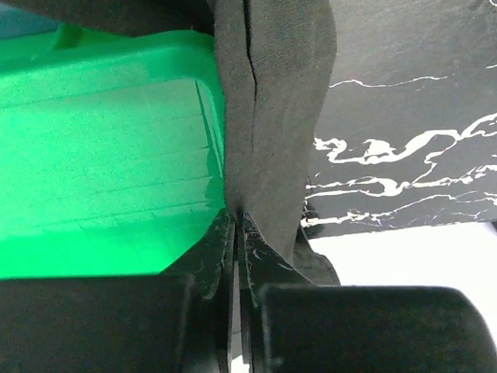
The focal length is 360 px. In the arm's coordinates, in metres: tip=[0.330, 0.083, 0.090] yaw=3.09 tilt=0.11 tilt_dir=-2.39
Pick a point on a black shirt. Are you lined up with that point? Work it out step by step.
Black shirt: at (271, 83)
Where the gripper would land: (238, 202)
Gap right in the image: about 0.014 m
Gap up in the image: about 0.045 m
Image right, in the arm's axes = (cos(yaw), sin(yaw)) = (cos(3.09), sin(3.09)) = (-0.999, 0.052)
Image up, in the arm's axes = (-sin(yaw), cos(yaw)) = (-0.052, -0.999)
Move = gap right * image right + gap up * image up = 0.014 * (-0.999, 0.052) + 0.045 * (-0.052, -0.999) = (-0.016, -0.044) m
New position = tip + move = (0.330, 0.083) + (-0.016, -0.044) = (0.314, 0.039) m
Distance to move = sqrt((-0.016)^2 + (-0.044)^2) = 0.047 m
Lined up (within 0.02 m)? 0.047 >= 0.02, so no
